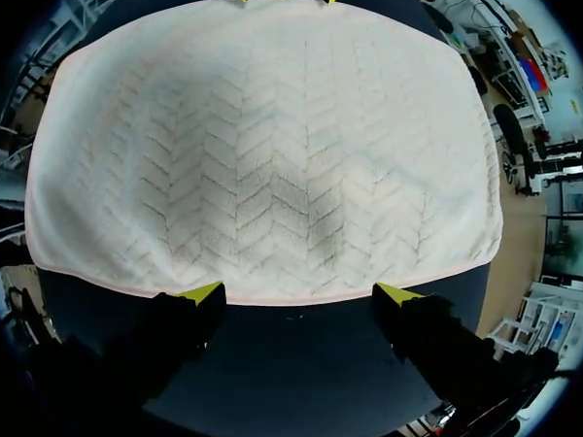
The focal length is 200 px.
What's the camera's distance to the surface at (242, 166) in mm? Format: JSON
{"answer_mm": 139}

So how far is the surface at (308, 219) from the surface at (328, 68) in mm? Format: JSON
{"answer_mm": 141}

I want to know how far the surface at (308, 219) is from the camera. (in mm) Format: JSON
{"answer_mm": 143}

